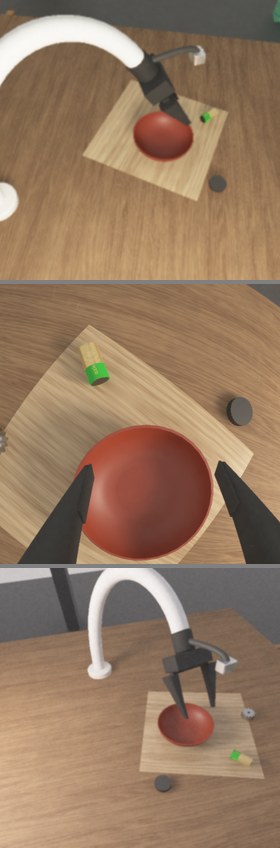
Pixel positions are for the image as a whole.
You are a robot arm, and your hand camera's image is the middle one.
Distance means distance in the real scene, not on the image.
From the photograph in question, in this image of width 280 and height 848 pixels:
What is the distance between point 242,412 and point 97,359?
21.1cm

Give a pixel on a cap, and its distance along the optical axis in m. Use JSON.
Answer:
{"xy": [240, 411], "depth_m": 0.259}

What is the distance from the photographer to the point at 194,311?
277 mm

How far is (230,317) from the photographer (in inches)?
11.30

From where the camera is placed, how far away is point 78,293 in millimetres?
252

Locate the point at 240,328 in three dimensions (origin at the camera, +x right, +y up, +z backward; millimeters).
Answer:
(177, 166, -288)

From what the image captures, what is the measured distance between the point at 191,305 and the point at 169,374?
0.14 meters

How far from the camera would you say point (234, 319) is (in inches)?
11.33

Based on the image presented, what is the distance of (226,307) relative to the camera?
0.946 feet

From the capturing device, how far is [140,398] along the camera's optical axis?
9.90 inches

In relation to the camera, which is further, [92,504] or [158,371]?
[158,371]

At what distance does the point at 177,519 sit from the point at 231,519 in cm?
10.0

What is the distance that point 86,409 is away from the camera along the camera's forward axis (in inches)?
9.49

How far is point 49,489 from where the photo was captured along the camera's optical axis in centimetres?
22.6

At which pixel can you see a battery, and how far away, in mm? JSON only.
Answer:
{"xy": [93, 364], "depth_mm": 221}

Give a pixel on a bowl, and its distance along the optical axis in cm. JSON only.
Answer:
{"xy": [146, 492], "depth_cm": 23.9}

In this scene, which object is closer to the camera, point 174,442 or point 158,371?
point 174,442

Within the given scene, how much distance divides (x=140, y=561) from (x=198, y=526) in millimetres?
104

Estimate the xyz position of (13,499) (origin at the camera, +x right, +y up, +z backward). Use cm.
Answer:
(-17.1, -10.3, -21.6)
